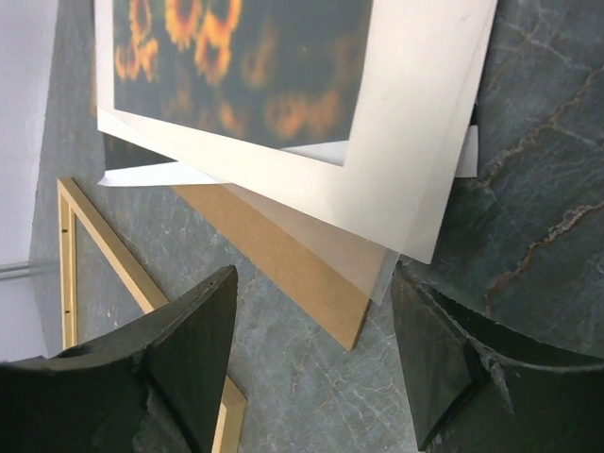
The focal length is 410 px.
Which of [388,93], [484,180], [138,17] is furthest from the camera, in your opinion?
[138,17]

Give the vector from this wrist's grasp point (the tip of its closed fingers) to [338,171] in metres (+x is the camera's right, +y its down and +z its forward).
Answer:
(0.011, -0.041, 0.026)

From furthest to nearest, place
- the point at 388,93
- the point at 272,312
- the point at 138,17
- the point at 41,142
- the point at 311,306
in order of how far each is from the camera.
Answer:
the point at 41,142 → the point at 138,17 → the point at 272,312 → the point at 311,306 → the point at 388,93

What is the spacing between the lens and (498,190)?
0.129m

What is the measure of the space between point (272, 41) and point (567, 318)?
0.174 m

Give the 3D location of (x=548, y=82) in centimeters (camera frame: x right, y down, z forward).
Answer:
(7.2, -4.2, 11.5)

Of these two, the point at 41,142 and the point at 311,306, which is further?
the point at 41,142

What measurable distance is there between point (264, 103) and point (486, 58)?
0.116m

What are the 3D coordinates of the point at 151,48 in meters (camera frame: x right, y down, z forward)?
(-0.114, -0.134, 0.312)

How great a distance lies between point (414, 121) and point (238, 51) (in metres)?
0.126

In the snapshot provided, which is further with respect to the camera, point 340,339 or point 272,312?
point 272,312

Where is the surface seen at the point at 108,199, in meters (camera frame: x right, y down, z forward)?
(-0.205, -0.028, 0.439)

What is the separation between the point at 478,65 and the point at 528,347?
0.305 ft

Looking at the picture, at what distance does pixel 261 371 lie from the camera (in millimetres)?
246

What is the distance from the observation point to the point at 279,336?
229mm

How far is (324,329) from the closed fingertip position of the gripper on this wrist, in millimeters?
61

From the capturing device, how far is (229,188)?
24.7cm

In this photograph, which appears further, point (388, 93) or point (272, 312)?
point (272, 312)

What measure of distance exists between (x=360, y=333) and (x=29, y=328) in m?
1.008

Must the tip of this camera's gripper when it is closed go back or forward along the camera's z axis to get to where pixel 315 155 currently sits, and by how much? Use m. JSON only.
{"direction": "forward", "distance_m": 0.037}

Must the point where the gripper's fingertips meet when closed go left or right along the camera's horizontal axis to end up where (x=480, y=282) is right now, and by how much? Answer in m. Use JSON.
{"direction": "right", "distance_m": 0.057}

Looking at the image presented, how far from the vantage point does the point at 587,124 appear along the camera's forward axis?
0.109 meters

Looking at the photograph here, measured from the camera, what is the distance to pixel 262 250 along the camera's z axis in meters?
0.229

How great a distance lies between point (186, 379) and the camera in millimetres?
91

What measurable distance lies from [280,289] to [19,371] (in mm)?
182

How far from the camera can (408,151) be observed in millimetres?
149

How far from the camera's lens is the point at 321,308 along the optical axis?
197mm
